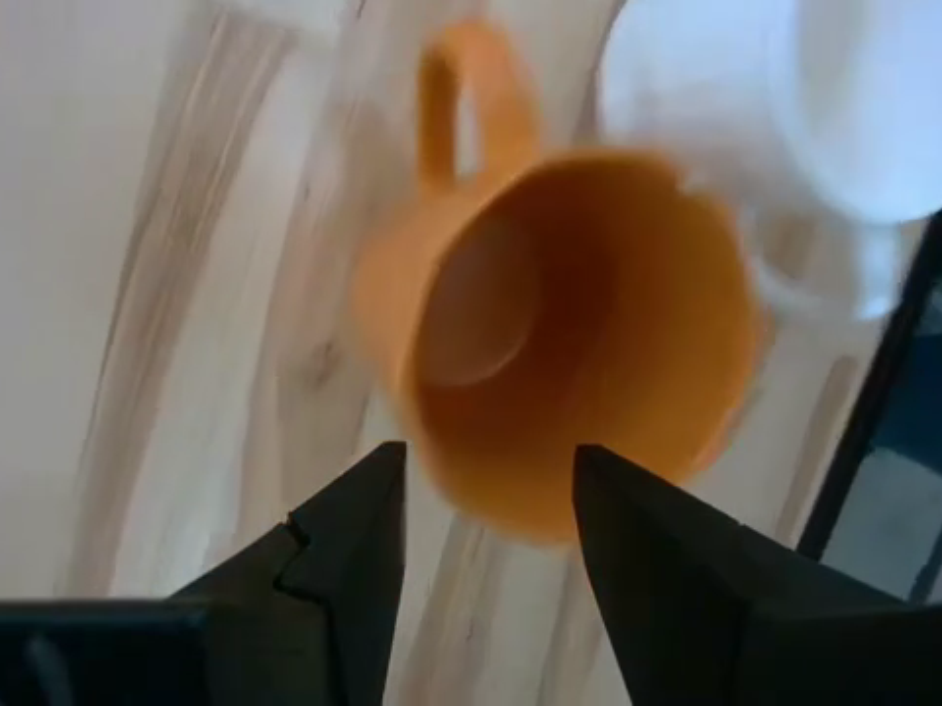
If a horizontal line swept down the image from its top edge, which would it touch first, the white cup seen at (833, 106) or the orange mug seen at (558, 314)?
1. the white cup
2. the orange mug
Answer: 1.
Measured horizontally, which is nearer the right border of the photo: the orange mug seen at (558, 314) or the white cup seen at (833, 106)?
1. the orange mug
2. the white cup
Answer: 2.
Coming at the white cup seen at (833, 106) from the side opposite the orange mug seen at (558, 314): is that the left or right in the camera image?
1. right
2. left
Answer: 1.
